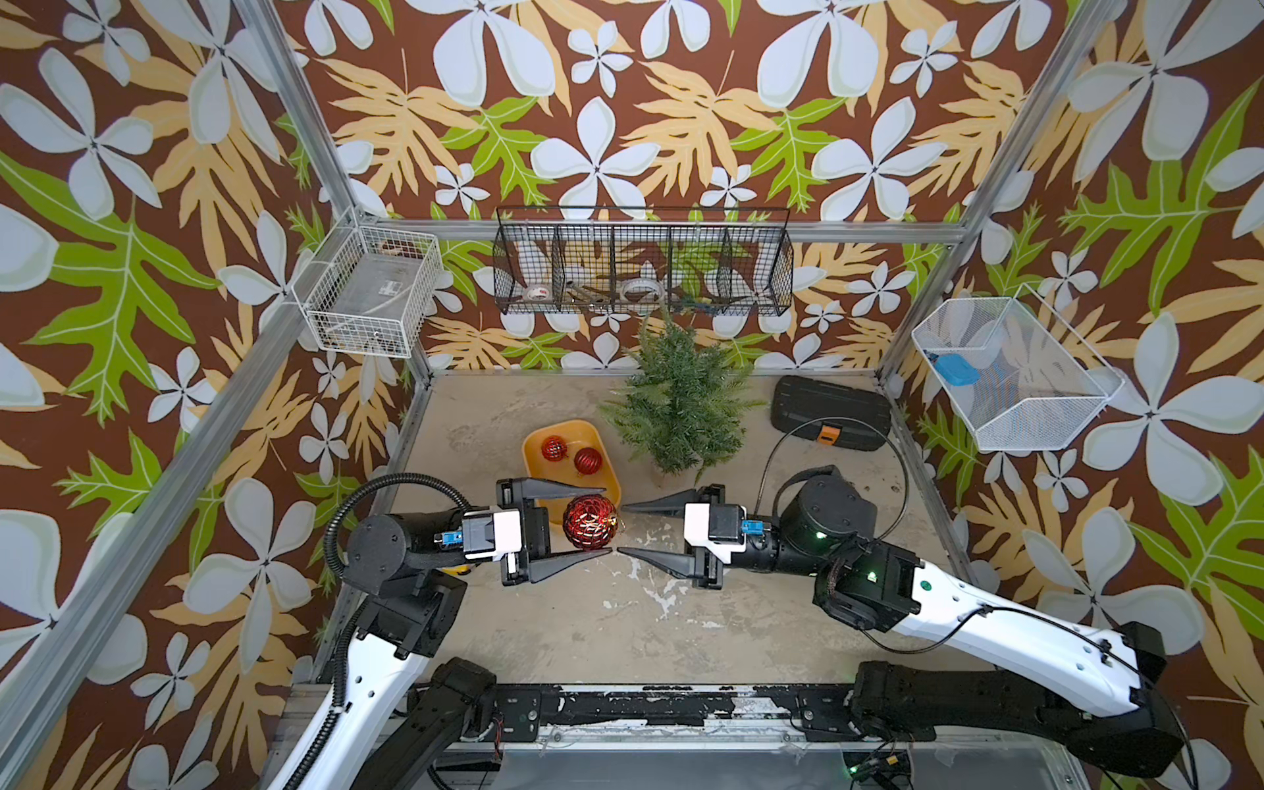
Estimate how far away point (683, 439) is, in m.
0.796
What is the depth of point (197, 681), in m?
0.600
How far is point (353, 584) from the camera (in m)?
0.411
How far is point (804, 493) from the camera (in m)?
0.427
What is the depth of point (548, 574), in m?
0.450
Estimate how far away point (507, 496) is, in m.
0.473
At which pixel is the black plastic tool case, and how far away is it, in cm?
(798, 403), 110.1 cm
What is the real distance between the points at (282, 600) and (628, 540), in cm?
57.4
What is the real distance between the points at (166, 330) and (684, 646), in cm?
84.5
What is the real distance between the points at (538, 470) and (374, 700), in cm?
63.6
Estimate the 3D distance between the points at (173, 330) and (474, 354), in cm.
67.4
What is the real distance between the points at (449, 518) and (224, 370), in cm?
42.9
